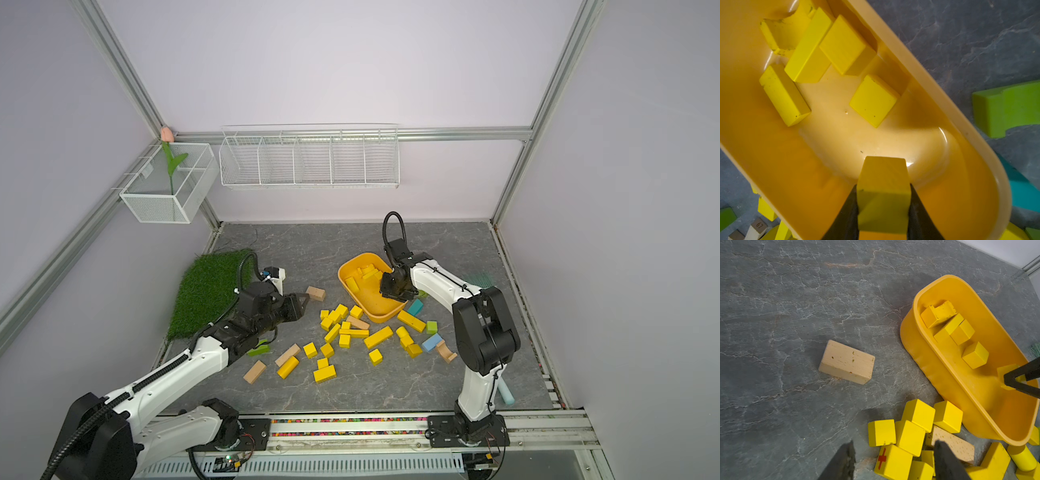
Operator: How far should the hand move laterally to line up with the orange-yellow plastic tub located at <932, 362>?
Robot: 2.3 inches right
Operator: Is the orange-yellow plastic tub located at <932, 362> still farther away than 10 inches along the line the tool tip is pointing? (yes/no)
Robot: No
